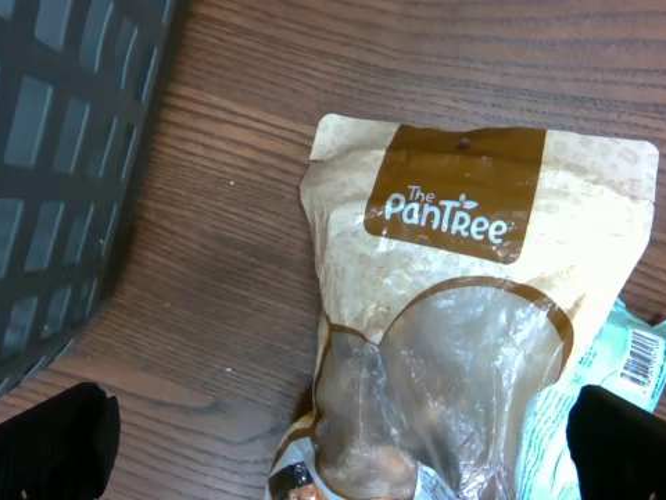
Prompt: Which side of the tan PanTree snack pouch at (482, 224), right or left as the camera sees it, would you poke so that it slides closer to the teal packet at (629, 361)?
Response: Left

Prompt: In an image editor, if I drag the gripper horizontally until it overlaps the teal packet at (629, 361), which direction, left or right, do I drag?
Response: Right

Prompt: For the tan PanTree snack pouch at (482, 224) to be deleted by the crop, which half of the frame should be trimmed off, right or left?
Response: Right

